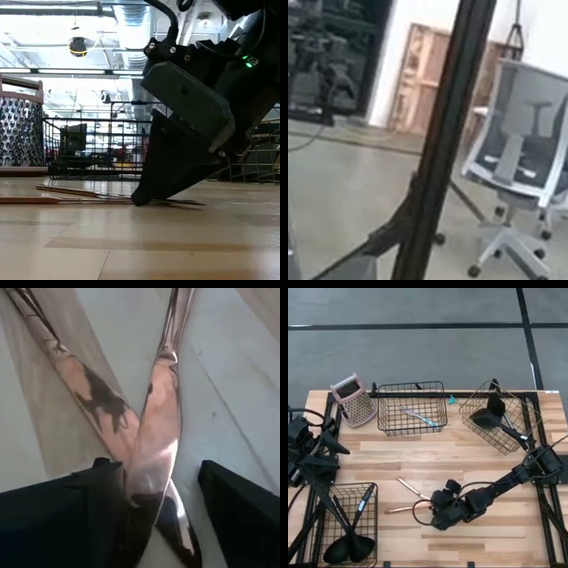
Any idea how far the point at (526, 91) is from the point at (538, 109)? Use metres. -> Looks like 0.12 m.
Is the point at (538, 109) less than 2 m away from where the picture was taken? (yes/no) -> no
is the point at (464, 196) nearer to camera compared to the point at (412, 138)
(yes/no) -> yes
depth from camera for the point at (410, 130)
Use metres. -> The depth is 6.28 m.
